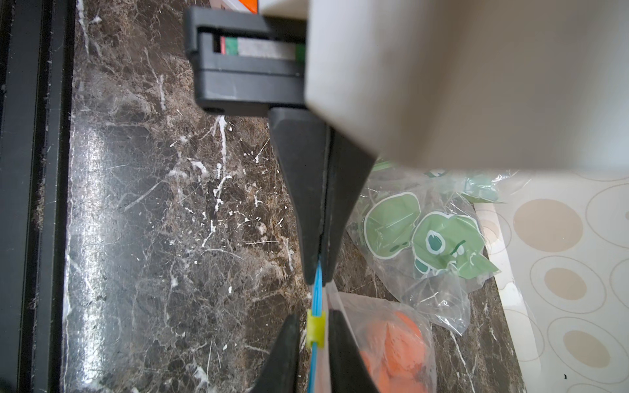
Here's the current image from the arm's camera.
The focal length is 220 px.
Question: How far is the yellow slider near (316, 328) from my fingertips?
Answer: Looks like 0.007 metres.

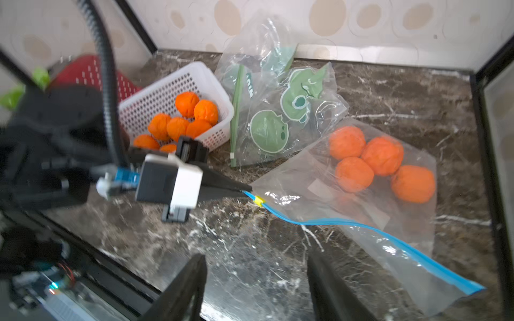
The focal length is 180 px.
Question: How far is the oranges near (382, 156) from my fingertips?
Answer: Looks like 0.361 metres.

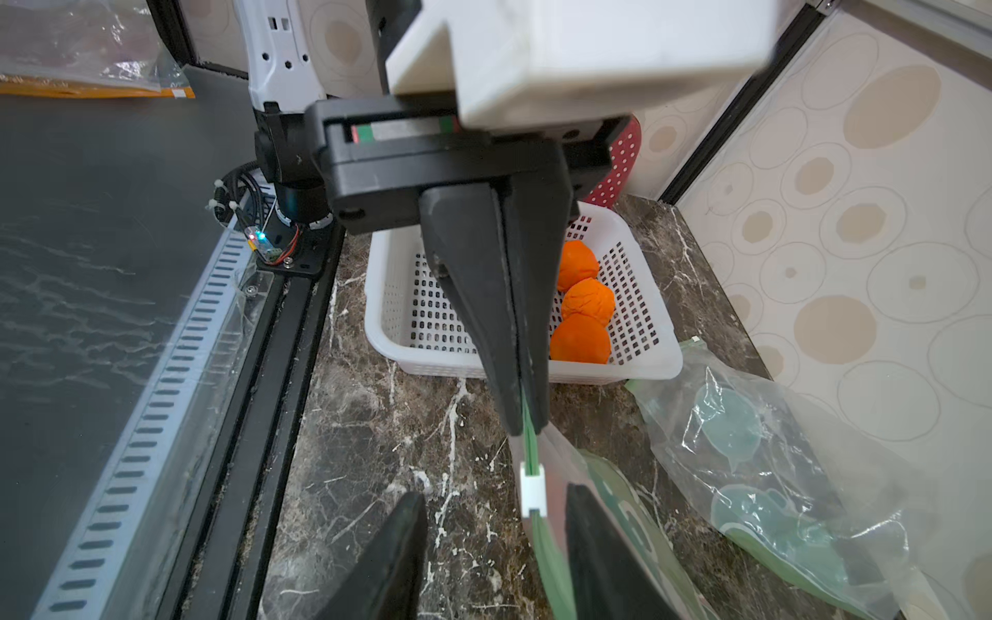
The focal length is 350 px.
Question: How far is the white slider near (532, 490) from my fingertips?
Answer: Looks like 0.019 metres.

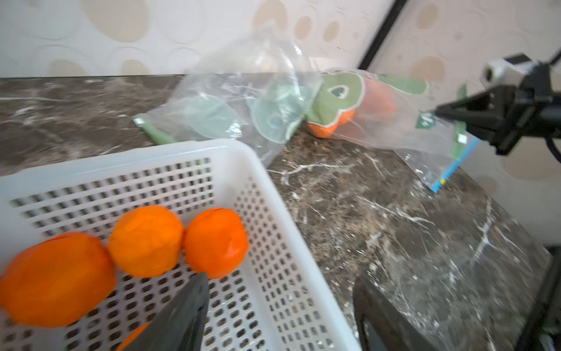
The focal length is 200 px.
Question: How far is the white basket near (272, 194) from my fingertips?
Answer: Looks like 0.123 metres.

